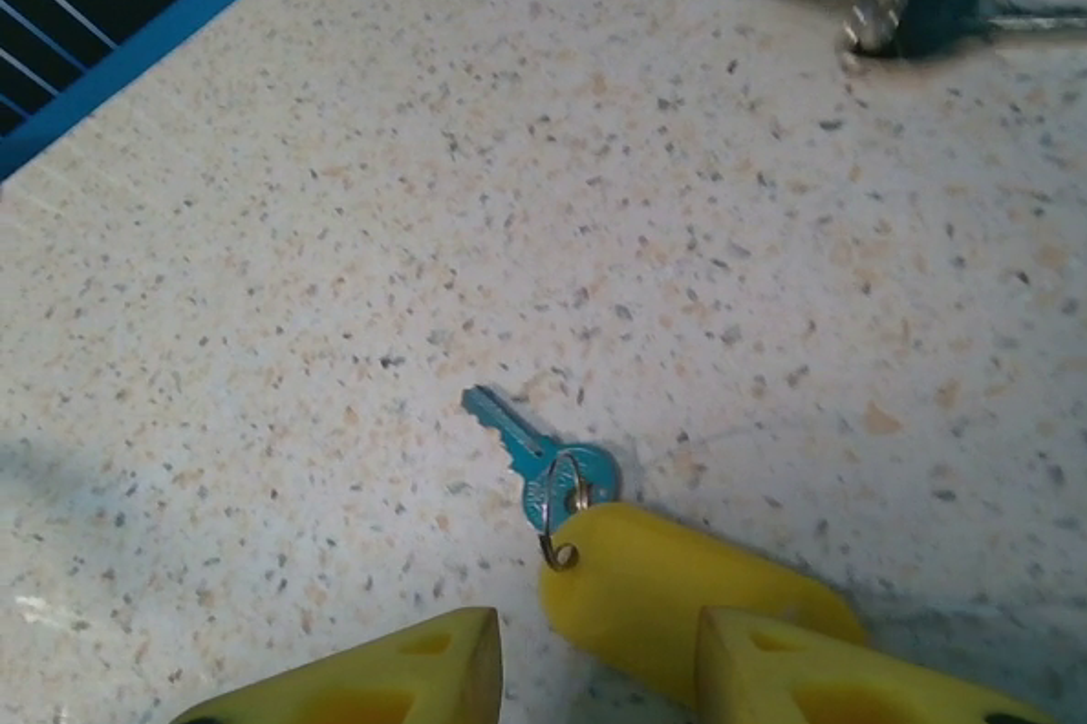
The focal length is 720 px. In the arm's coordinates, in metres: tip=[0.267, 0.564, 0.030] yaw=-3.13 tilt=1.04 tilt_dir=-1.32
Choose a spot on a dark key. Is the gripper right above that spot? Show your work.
Dark key: at (943, 15)
Going straight down, the gripper lands at: (624, 655)
Error right in the image: about 0.066 m
Error up in the image: about 0.106 m
Image right, in the arm's axes = (cos(yaw), sin(yaw)) = (cos(-3.13), sin(-3.13)) = (-1.000, -0.012)
Image up, in the arm's axes = (-sin(yaw), cos(yaw)) = (0.012, -1.000)
Move = error right * image right + error up * image up = 0.066 * (-1.000, -0.012) + 0.106 * (0.012, -1.000) = (-0.065, -0.107) m
New position = tip + move = (0.267, 0.564) + (-0.065, -0.107) = (0.202, 0.457) m
Length of the move = sqrt((-0.065)^2 + (-0.107)^2) = 0.125 m
Lined up (within 0.02 m)? 0.125 >= 0.02, so no
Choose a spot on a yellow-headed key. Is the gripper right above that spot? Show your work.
Yellow-headed key: at (668, 596)
Going straight down, the gripper lands at: (624, 655)
Error right in the image: about 0.007 m
Error up in the image: about 0.007 m
Image right, in the arm's axes = (cos(yaw), sin(yaw)) = (cos(-3.13), sin(-3.13)) = (-1.000, -0.012)
Image up, in the arm's axes = (-sin(yaw), cos(yaw)) = (0.012, -1.000)
Move = error right * image right + error up * image up = 0.007 * (-1.000, -0.012) + 0.007 * (0.012, -1.000) = (-0.007, -0.007) m
New position = tip + move = (0.267, 0.564) + (-0.007, -0.007) = (0.260, 0.557) m
Length of the move = sqrt((-0.007)^2 + (-0.007)^2) = 0.010 m
Lined up (within 0.02 m)? 0.010 < 0.02, so yes
